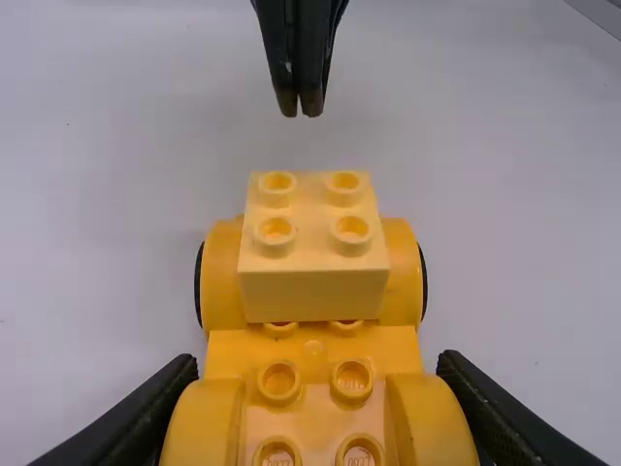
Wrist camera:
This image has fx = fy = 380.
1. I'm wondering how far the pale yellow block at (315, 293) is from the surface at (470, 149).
137 mm
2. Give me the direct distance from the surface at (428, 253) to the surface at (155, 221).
104 mm
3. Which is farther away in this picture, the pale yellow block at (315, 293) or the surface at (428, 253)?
the surface at (428, 253)
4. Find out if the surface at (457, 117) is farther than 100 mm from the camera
yes
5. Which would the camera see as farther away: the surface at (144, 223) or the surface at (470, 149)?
the surface at (470, 149)
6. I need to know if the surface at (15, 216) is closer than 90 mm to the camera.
no
